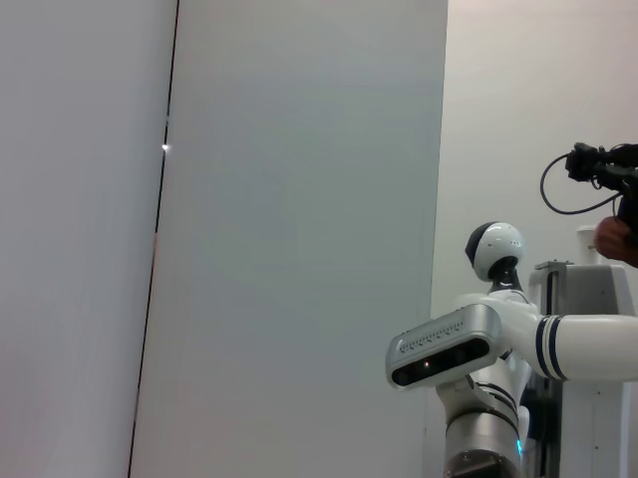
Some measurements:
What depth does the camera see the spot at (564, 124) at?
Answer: The spot at (564, 124) sits about 240 cm away.
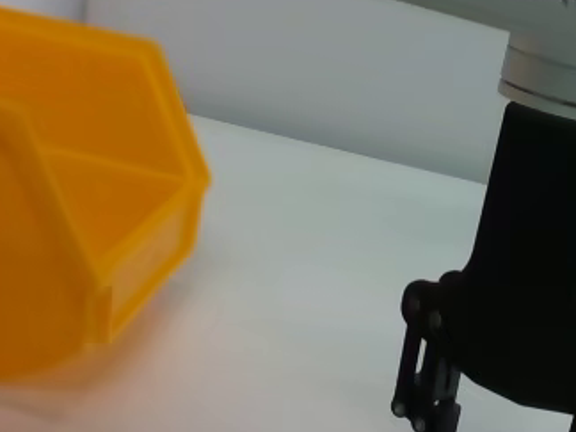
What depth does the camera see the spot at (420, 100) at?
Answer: The spot at (420, 100) sits about 80 cm away.
